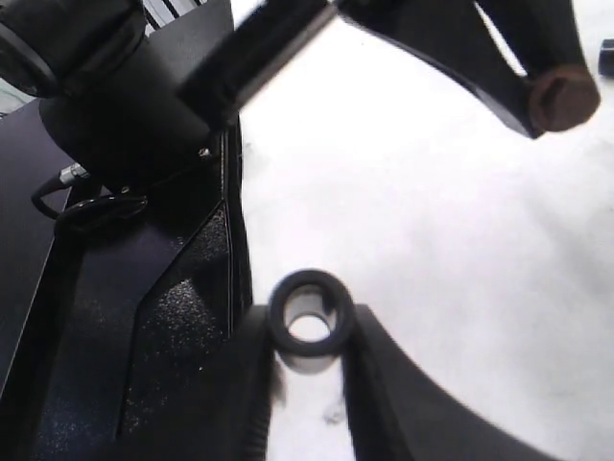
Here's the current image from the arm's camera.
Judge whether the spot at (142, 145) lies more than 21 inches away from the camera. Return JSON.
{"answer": false}
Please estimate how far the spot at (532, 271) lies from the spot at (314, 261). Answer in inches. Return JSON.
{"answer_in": 4.3}
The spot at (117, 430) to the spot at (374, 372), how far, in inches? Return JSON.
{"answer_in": 8.3}
